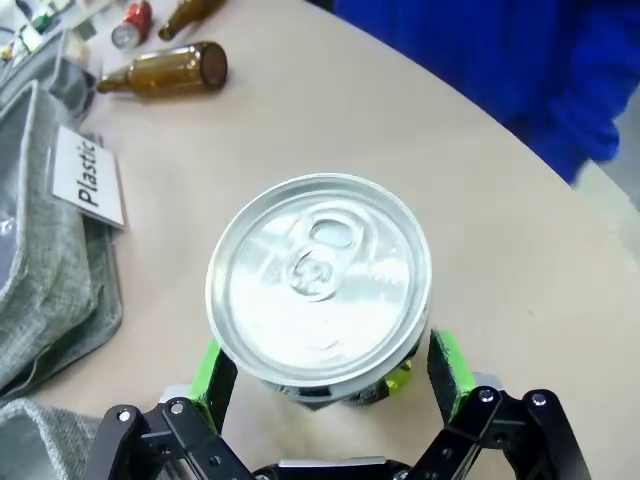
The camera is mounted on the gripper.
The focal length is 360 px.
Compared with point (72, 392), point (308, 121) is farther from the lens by 3.1 in.
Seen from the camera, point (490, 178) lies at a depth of 9.4 in.
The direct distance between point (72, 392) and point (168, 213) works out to 6.7 in.
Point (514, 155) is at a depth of 9.6 in.
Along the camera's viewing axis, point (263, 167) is 11.2 in out.
